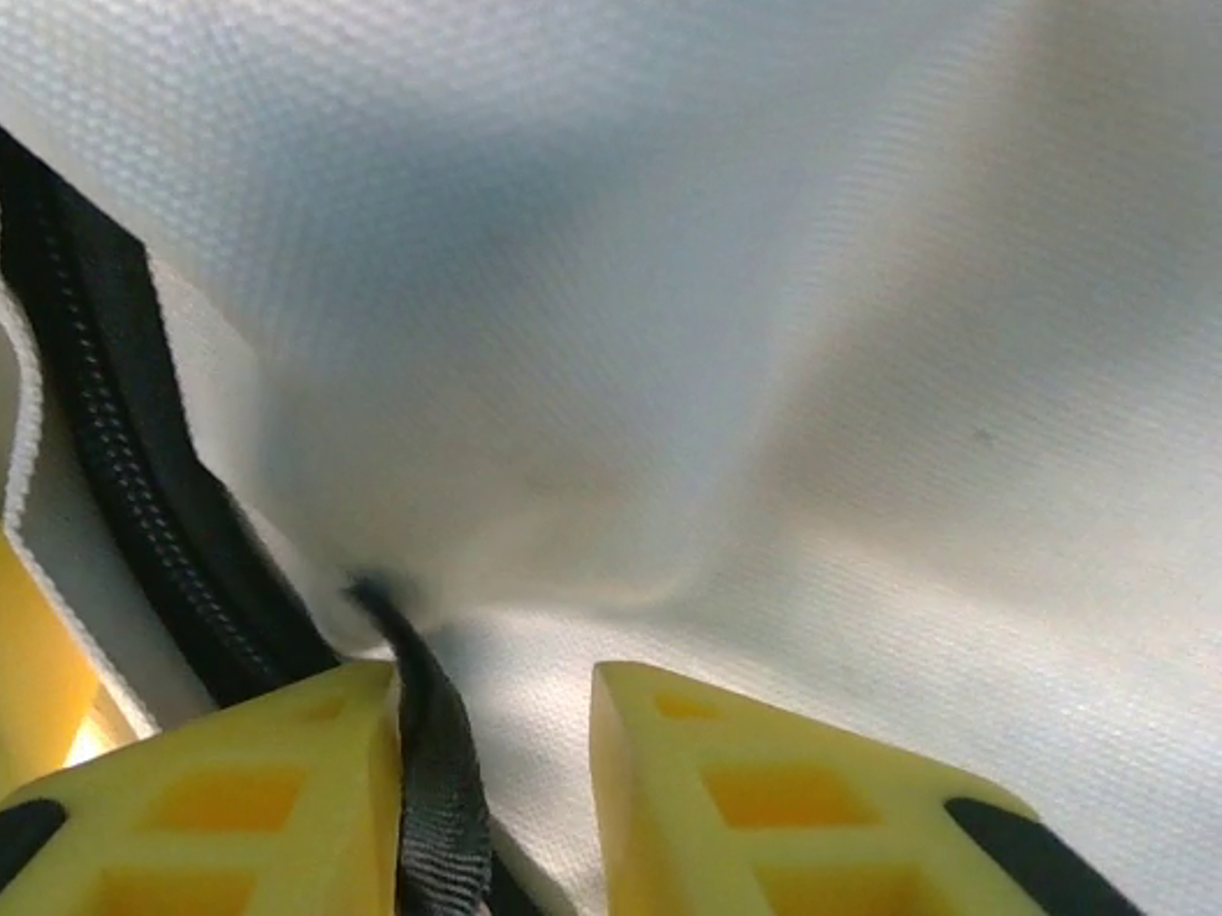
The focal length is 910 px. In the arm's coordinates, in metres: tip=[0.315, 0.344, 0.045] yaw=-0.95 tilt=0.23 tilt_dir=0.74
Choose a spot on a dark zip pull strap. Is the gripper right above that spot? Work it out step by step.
Dark zip pull strap: at (430, 743)
Where the gripper would land: (499, 636)
Error right in the picture ≈ -0.006 m
Error up in the picture ≈ -0.002 m
Picture right, in the arm's axes = (cos(yaw), sin(yaw)) = (cos(-0.95), sin(-0.95)) = (0.582, -0.813)
Picture up, in the arm's axes = (-sin(yaw), cos(yaw)) = (0.813, 0.582)
Move = error right × picture right + error up × picture up = -0.006 × (0.582, -0.813) + (-0.002) × (0.813, 0.582) = (-0.005, 0.004) m
New position = tip + move = (0.315, 0.344) + (-0.005, 0.004) = (0.310, 0.348) m
Length of the move = √((-0.005)² + 0.004²) = 0.006 m
Lined up (within 0.02 m)? 0.006 < 0.02, so yes
